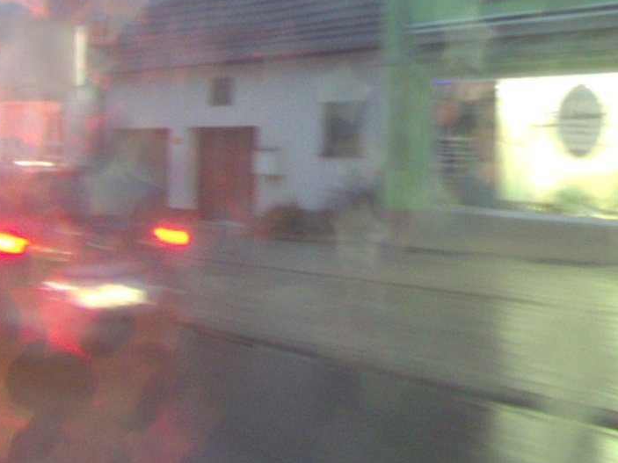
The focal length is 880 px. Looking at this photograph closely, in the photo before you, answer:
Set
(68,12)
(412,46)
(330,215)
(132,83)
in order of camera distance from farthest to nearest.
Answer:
(68,12) → (132,83) → (330,215) → (412,46)

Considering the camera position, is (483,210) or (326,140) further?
(326,140)

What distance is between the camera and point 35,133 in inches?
1008

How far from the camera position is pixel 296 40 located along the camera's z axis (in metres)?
16.7

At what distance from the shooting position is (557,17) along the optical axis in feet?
35.5

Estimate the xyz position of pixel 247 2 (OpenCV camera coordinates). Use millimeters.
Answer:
(-1367, -5056, 19851)

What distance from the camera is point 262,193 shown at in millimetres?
17826

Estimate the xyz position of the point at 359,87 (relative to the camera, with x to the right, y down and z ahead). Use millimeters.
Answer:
(916, -2526, 15703)

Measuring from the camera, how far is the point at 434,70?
1265cm

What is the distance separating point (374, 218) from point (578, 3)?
538 centimetres

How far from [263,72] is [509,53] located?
7.24 metres

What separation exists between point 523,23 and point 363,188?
5271 mm

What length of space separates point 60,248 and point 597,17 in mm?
6955

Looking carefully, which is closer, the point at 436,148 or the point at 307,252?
the point at 436,148

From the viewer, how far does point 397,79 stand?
43.5ft

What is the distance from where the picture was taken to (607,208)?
35.6 ft

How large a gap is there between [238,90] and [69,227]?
466 inches

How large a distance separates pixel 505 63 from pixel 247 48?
7.38 meters

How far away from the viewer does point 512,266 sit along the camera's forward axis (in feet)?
37.8

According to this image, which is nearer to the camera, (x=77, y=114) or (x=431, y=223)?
(x=431, y=223)

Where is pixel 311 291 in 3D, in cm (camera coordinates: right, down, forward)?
(10, 107, 1689)

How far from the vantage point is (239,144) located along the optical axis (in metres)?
18.8

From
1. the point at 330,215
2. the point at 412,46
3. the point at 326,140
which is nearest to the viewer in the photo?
the point at 412,46
